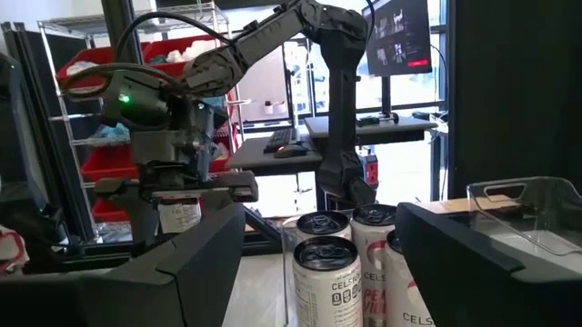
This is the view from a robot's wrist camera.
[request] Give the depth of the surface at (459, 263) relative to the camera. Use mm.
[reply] 71 mm
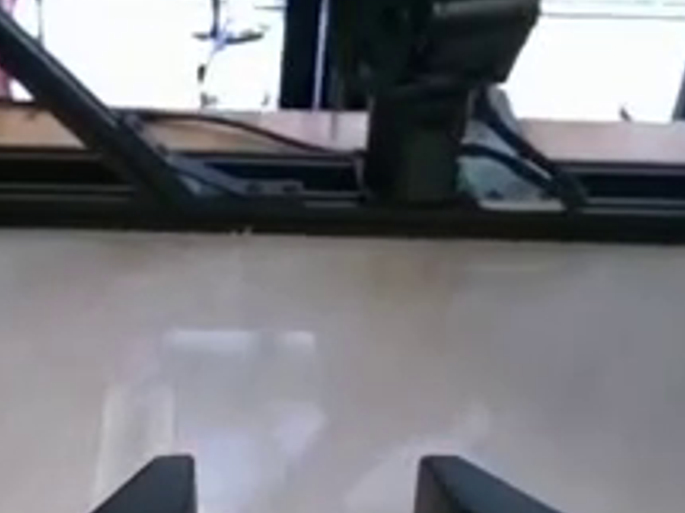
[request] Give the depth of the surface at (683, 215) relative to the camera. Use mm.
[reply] 621 mm
